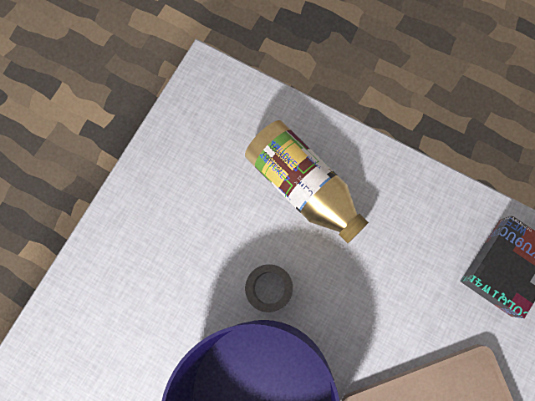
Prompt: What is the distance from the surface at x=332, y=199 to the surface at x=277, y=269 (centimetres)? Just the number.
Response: 9.2

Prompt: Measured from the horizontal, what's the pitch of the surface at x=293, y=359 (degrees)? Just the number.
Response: 0

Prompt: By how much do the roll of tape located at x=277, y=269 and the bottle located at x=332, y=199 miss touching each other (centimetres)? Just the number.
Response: 5.4

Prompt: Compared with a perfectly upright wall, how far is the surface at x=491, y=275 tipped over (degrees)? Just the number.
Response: 90

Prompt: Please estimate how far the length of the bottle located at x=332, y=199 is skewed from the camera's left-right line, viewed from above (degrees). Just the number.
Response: 46

